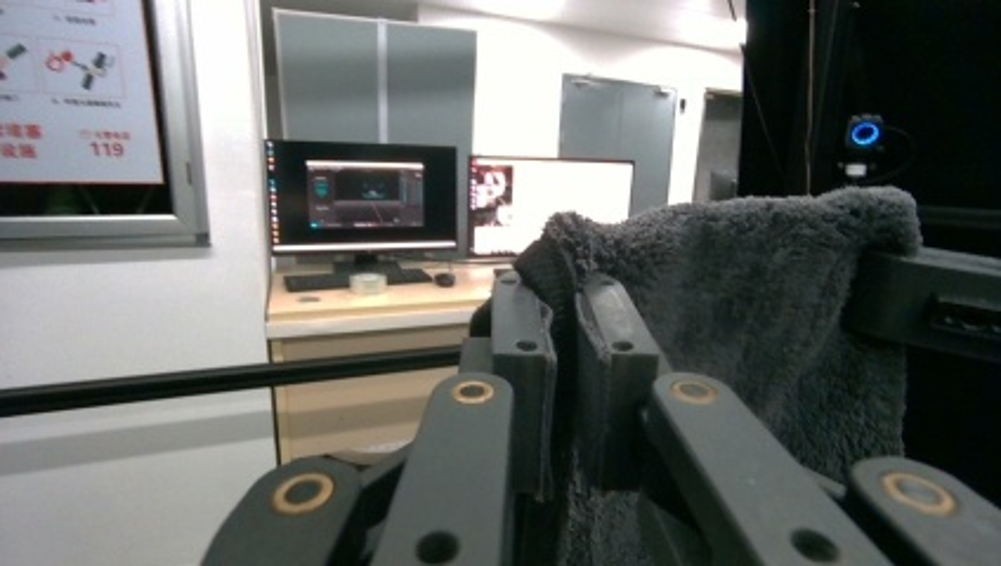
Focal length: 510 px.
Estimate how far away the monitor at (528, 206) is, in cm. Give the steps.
Physical size ~ 60.7 cm
Opposite edges: (468, 206), (629, 206)
Apparent size = 629 - 468 = 161 px
Distance from the camera = focal length * physical size / apparent size = 510 * 60.7 / 161 = 192.3 cm
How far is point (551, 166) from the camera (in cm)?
181.5
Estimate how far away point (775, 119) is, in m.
1.343
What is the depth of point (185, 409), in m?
1.212
